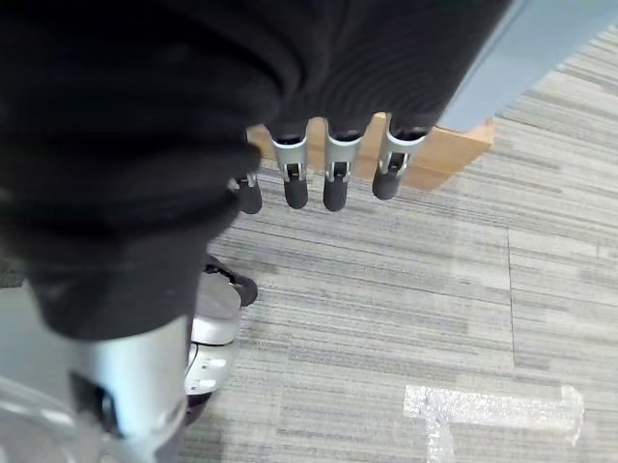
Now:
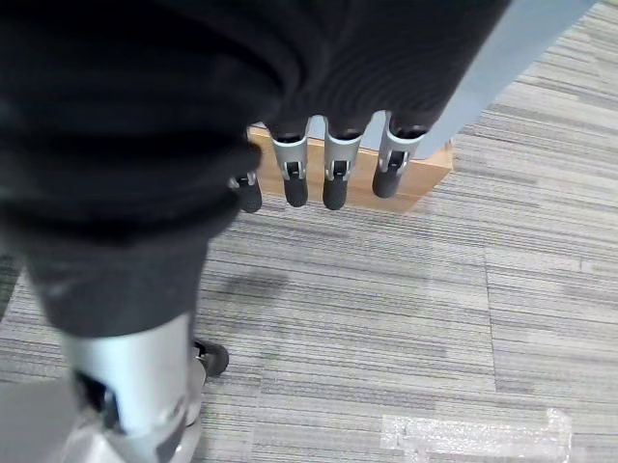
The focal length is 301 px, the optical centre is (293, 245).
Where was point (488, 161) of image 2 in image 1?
[514, 144]
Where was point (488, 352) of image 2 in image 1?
[507, 330]
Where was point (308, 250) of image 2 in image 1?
[335, 223]
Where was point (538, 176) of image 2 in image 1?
[561, 161]
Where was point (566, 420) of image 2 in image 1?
[579, 396]
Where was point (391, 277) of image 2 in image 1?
[416, 254]
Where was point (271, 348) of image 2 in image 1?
[299, 317]
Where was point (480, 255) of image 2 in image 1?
[503, 236]
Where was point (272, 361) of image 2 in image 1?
[299, 329]
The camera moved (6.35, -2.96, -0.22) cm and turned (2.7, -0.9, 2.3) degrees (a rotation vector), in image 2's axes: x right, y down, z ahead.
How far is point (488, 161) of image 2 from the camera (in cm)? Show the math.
Same point in image 1: (514, 144)
Lens distortion: small
With the camera's turn undone = (514, 144) rotated by (-2.7, 0.9, -2.3) degrees = (514, 150)
Disparity in x = 514 - 488 = 26 px
Pixels from centre = 514 - 293 = 221 px
Depth = (focal length × move right - pixels from centre × move ahead) / disparity = (301 × 6.35 - 221 × (-0.22)) / 26 = (1911.35 - (-48.62)) / 26 = 1959.97 / 26 = 75.4 cm
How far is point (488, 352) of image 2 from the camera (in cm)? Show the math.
Same point in image 1: (507, 330)
Lens distortion: small
With the camera's turn undone = (507, 330) rotated by (-2.7, 0.9, -2.3) degrees = (521, 338)
Disparity in x = 521 - 488 = 33 px
Pixels from centre = 521 - 293 = 228 px
Depth = (focal length × move right - pixels from centre × move ahead) / disparity = (301 × 6.35 - 228 × (-0.22)) / 33 = (1911.35 - (-50.16)) / 33 = 1961.51 / 33 = 59.4 cm
